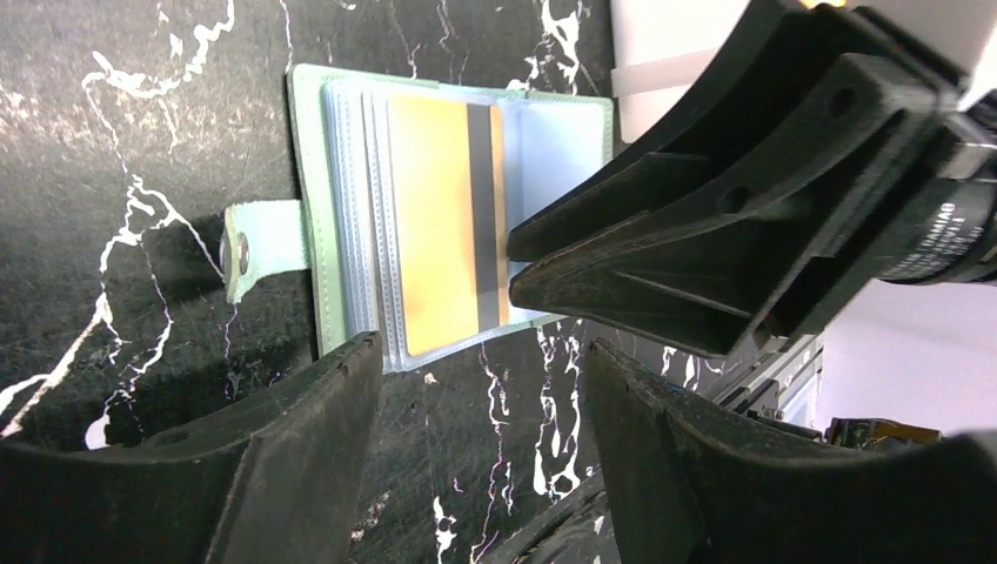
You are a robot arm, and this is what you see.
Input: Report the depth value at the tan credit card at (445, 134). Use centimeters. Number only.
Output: 17.6
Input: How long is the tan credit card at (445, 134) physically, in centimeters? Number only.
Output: 8.7
